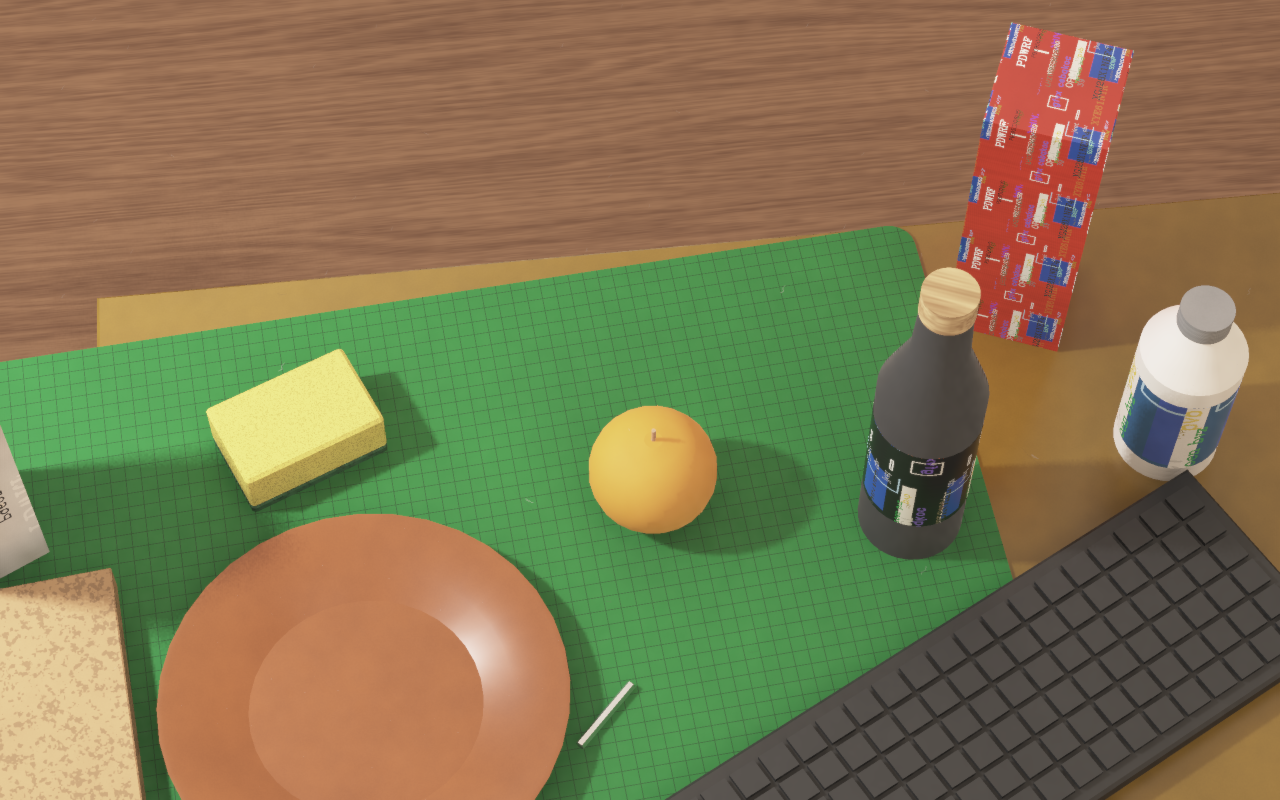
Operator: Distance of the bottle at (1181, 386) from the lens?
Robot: 149 cm
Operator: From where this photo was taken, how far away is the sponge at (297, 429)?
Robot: 154 cm
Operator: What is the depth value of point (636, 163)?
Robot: 265 cm
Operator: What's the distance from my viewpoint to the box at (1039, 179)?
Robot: 148 cm
